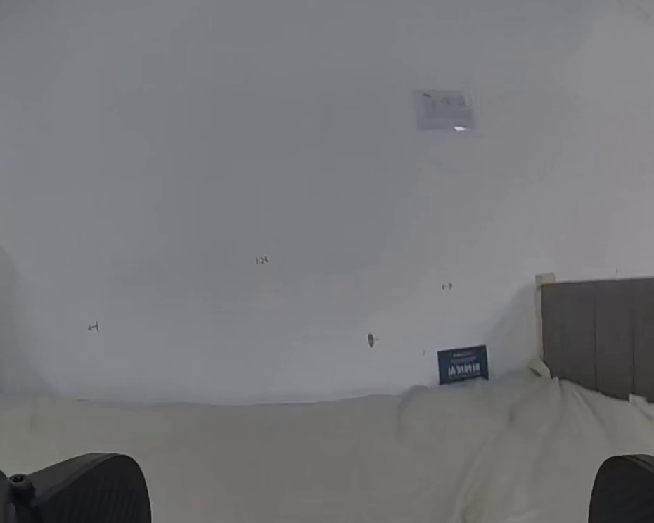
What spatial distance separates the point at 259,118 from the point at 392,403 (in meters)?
1.045

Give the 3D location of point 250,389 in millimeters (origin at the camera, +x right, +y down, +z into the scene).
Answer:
(-259, 424, 1275)

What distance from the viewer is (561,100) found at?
1367 millimetres

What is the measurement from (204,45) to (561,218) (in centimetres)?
153.2

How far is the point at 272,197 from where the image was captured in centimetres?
133.3

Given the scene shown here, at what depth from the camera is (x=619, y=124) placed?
4.465ft

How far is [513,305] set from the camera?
1.300 meters

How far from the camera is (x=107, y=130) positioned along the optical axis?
4.452 feet

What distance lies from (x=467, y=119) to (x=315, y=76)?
583 mm

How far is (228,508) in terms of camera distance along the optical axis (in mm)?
552

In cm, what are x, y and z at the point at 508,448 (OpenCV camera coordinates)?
(33.6, 35.8, 65.0)

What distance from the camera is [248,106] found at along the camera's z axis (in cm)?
135.9

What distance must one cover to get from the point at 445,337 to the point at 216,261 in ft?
2.666

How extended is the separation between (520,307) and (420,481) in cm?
90.4

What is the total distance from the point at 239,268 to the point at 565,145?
51.90 inches

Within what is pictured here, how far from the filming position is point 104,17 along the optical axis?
1.402 metres

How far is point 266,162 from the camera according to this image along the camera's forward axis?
4.405 ft

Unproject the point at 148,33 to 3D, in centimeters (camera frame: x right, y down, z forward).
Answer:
(-76.2, -93.5, 138.9)
